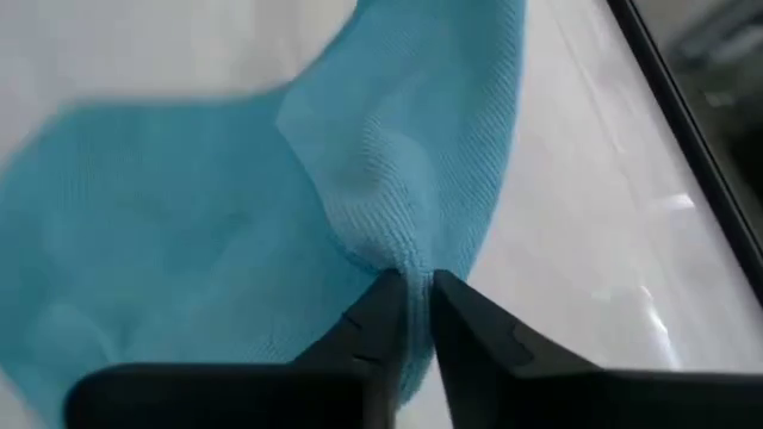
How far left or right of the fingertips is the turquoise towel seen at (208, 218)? Left: 11.7 centimetres
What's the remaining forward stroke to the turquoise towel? 12.3 centimetres
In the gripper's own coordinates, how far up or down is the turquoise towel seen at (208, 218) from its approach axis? Down: 2.8 centimetres
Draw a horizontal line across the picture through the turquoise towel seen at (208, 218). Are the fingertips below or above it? Below
